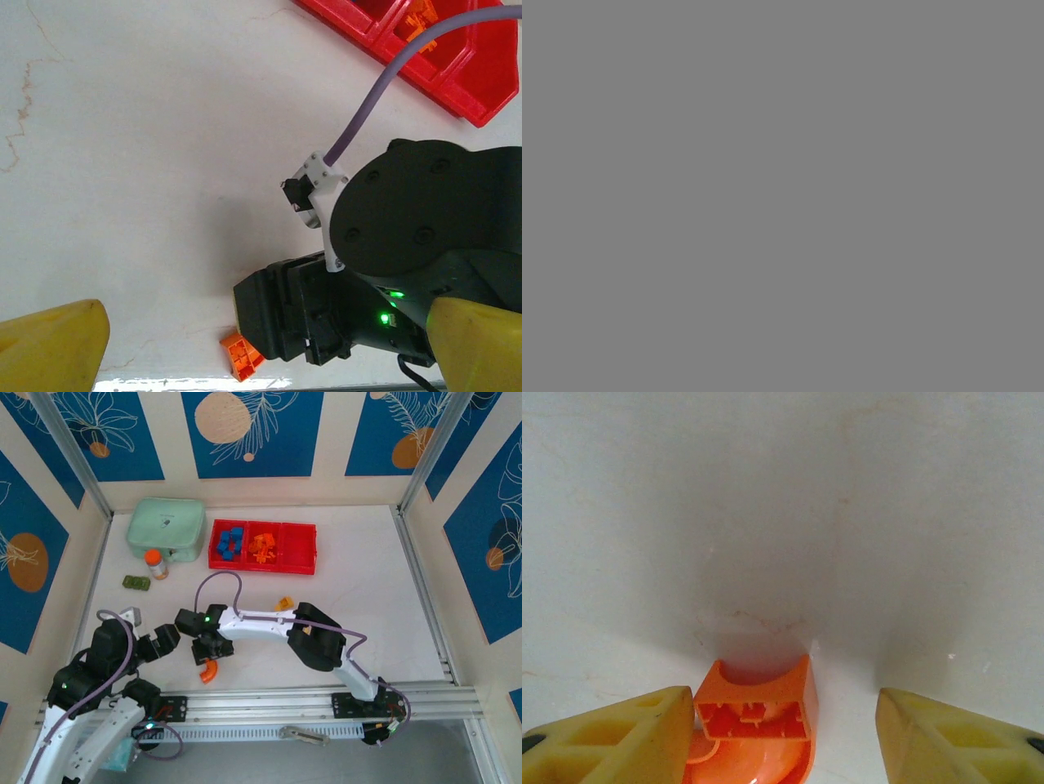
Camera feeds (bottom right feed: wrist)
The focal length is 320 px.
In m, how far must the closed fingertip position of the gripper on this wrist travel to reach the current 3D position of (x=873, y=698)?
0.028

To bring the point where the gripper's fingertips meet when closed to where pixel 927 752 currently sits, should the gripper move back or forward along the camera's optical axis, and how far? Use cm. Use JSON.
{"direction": "back", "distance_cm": 3.1}

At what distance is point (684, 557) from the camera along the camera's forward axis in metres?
0.091

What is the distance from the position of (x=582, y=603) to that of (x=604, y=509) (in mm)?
36

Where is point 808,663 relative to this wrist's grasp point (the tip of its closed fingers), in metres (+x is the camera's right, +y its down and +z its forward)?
(0.006, -0.012, 0.001)

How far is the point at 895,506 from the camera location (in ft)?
0.249

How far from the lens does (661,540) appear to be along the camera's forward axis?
90 mm

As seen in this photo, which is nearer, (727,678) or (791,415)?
(791,415)

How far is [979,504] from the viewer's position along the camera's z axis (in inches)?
2.86

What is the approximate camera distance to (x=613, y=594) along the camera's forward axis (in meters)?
0.101

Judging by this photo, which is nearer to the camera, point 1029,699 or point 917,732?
point 917,732

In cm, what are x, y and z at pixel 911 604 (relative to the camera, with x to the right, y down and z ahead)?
(3.5, 0.4, 8.5)

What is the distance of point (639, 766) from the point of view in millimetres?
61

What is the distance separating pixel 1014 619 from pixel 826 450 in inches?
2.55

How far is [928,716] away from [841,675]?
0.030 metres

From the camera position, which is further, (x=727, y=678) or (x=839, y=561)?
(x=727, y=678)

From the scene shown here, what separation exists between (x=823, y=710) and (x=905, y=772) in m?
0.036

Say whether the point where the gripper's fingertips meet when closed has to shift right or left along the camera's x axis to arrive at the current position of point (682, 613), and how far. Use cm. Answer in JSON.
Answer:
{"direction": "left", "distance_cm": 3.2}

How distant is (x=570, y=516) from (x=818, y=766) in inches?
4.66

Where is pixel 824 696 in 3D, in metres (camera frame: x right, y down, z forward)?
(0.014, 0.035, 0.104)

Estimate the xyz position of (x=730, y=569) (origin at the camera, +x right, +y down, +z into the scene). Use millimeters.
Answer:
(-14, -5, 90)

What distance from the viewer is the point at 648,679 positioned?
11.5 cm

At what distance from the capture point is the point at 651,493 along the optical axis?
8.5 centimetres

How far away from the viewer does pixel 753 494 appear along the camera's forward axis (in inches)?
3.17

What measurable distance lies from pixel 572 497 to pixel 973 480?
0.340 ft
